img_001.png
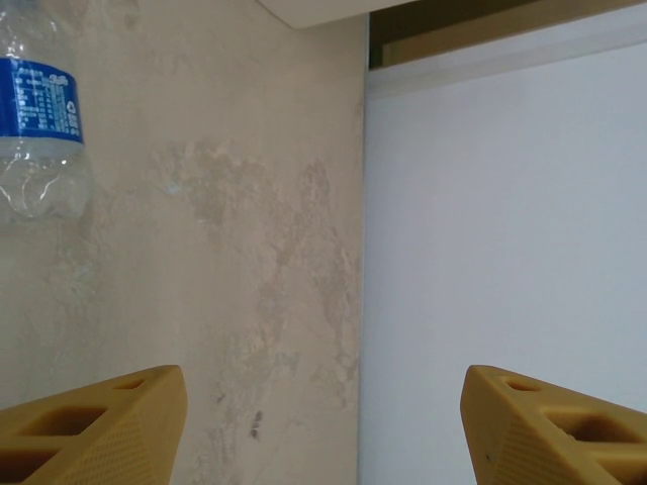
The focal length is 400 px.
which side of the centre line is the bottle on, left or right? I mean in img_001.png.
left

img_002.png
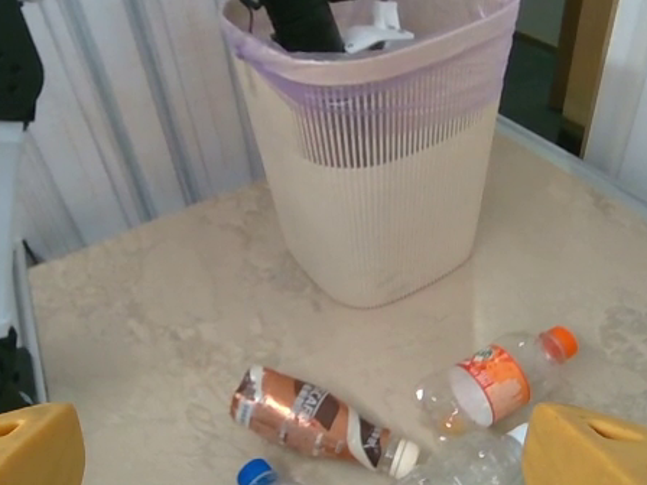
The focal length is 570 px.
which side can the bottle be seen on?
right

